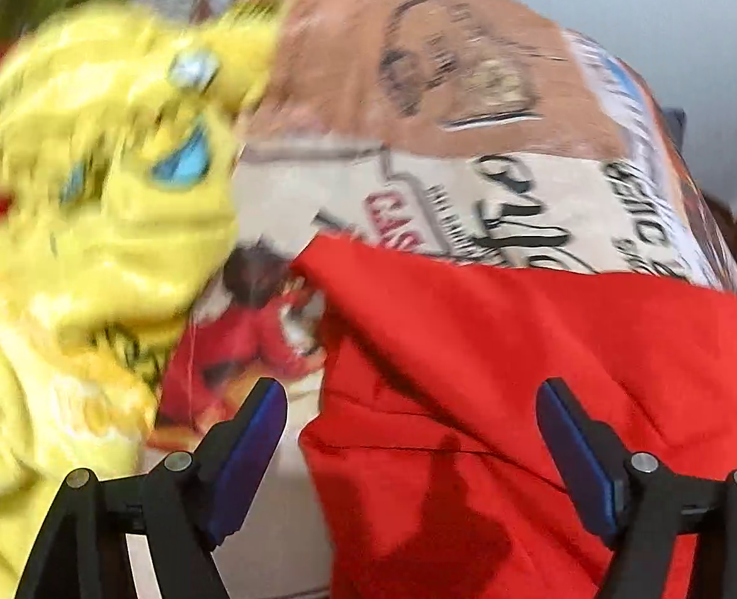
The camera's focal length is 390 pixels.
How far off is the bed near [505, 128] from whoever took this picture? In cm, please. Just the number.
37.0
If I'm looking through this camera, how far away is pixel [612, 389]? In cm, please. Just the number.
17.4
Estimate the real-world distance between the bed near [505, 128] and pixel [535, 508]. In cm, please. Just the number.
36.5
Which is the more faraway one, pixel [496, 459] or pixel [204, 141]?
pixel [204, 141]
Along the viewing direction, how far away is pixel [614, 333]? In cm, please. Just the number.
19.1
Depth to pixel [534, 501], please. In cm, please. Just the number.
16.3
